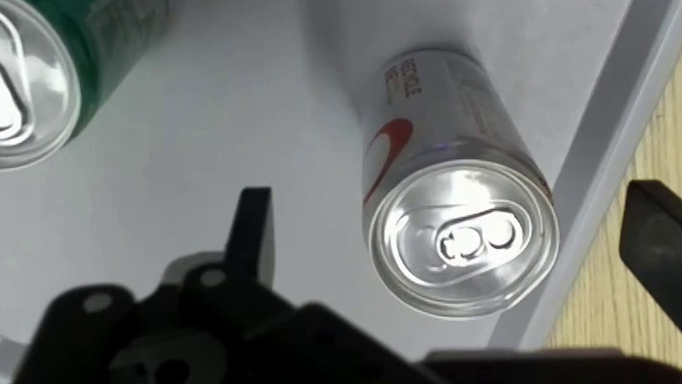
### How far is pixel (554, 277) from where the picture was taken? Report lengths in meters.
I'd estimate 0.308 m.

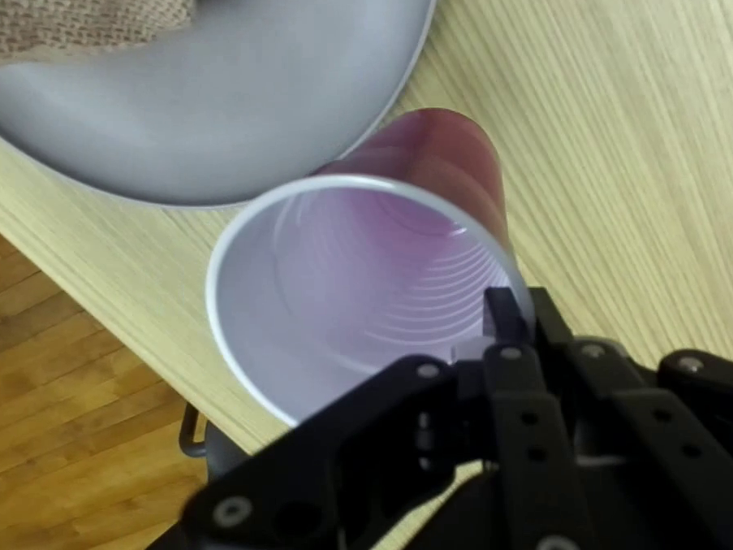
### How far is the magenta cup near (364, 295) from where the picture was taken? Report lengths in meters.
I'd estimate 0.217 m.

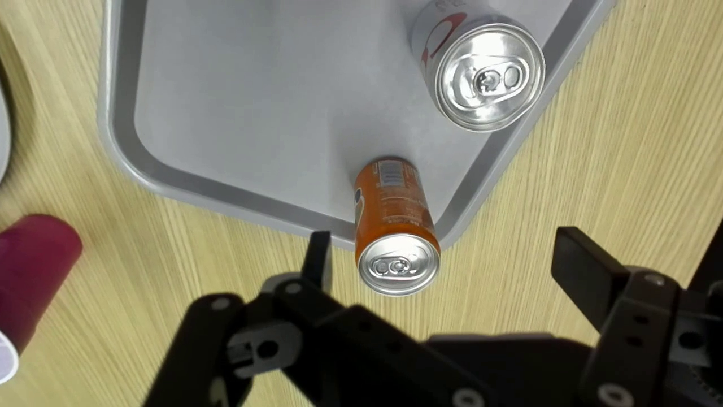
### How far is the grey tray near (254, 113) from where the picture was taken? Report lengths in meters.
I'd estimate 0.319 m.

